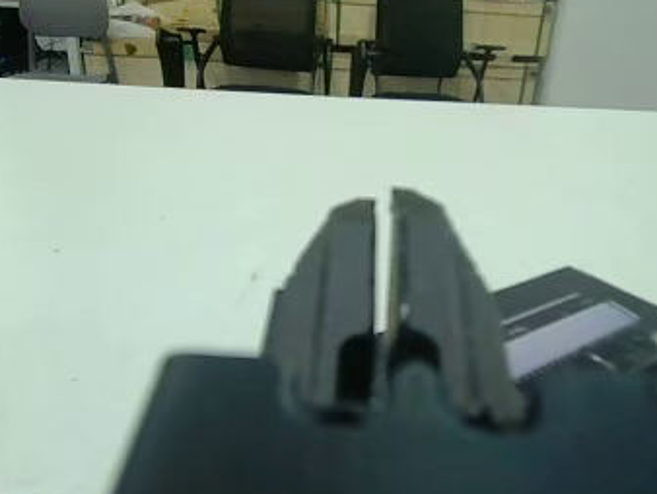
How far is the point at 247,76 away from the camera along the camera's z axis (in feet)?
9.264

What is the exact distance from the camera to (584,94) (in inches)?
113.50

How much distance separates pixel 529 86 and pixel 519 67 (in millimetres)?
116

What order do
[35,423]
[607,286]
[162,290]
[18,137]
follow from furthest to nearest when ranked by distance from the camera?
[18,137] → [162,290] → [607,286] → [35,423]

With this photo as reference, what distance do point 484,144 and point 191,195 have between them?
0.278 meters

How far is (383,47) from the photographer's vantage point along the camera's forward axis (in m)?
2.608

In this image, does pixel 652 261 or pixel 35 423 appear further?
pixel 652 261

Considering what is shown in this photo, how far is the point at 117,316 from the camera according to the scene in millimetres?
214

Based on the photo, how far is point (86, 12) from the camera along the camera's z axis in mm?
2565

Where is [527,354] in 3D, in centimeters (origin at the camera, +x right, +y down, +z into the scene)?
(5.5, 3.0, 15.3)

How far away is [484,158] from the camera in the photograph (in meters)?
0.455

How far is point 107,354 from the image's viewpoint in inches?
7.60

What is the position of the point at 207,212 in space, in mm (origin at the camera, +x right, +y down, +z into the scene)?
(-66, -18, 318)

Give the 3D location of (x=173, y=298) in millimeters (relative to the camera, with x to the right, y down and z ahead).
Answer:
(-60, 20, 229)

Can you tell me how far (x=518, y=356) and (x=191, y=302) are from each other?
0.419 ft

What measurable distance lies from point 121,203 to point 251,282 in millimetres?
123

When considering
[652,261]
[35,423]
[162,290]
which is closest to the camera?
[35,423]

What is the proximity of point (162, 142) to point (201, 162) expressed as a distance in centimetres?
6.2

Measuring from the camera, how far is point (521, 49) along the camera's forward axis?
2.936 m

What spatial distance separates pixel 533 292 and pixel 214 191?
0.709 feet

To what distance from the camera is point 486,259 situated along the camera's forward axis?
0.900 feet

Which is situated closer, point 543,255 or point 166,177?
point 543,255

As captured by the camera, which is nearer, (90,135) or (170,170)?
(170,170)
